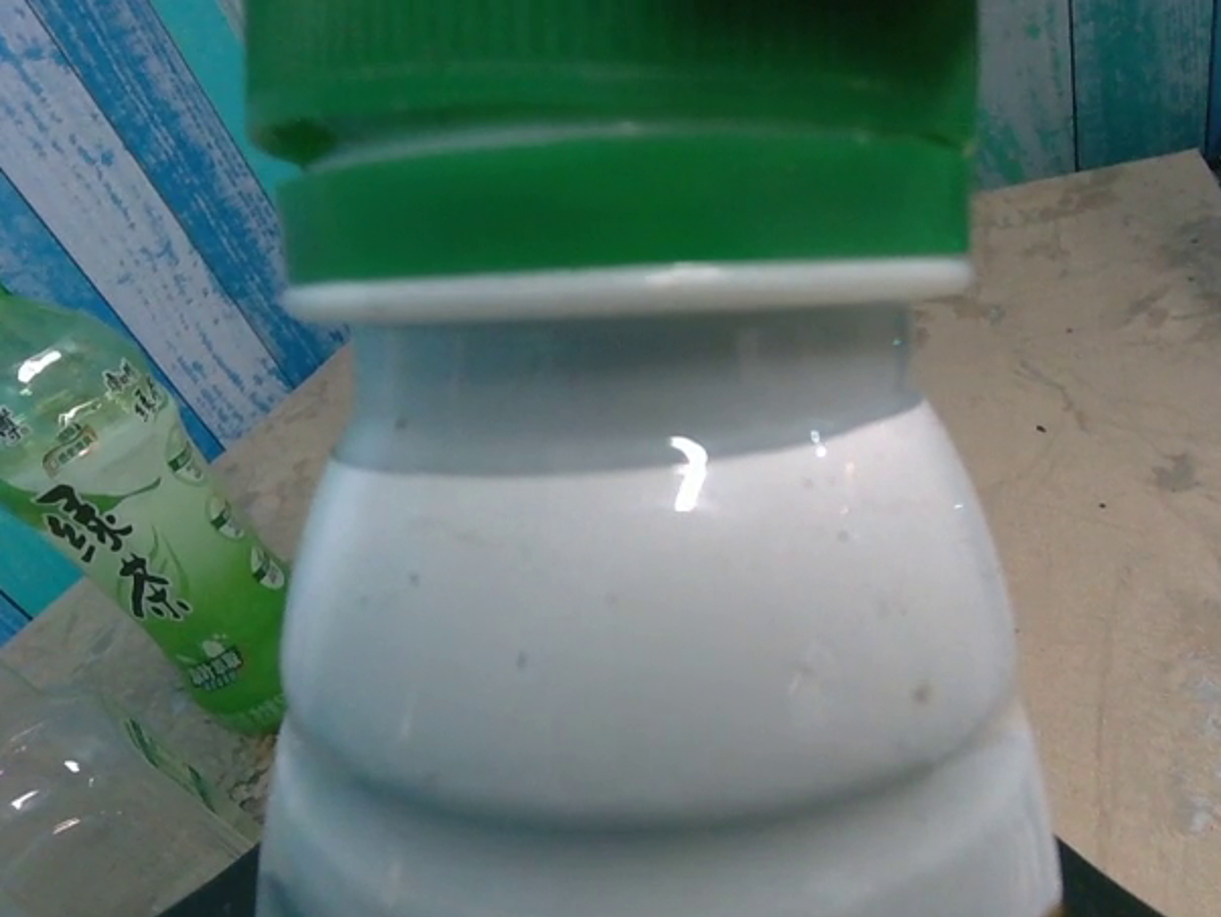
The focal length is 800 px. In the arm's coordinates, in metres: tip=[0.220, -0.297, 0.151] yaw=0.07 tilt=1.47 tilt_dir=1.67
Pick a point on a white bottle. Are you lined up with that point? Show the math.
White bottle: at (652, 672)
Going straight down, the gripper lands at: (657, 762)
Offset right in the image ≈ 0.012 m
Offset up in the image ≈ -0.022 m (measured in the arm's xy plane; from this camera angle, the point appears above the landing spot)
Image right, in the arm's axes = (cos(yaw), sin(yaw)) = (cos(0.07), sin(0.07)) = (0.998, 0.070)
Image up, in the arm's axes = (-sin(yaw), cos(yaw)) = (-0.070, 0.998)
Move = offset right × image right + offset up × image up = 0.012 × (0.998, 0.070) + (-0.022) × (-0.070, 0.998) = (0.014, -0.021) m
Target = tip + move = (0.220, -0.297) + (0.014, -0.021) = (0.234, -0.318) m
Length of the move = √(0.014² + (-0.021)²) = 0.025 m
Lined up (within 0.02 m)? 0.025 ≥ 0.02, so no
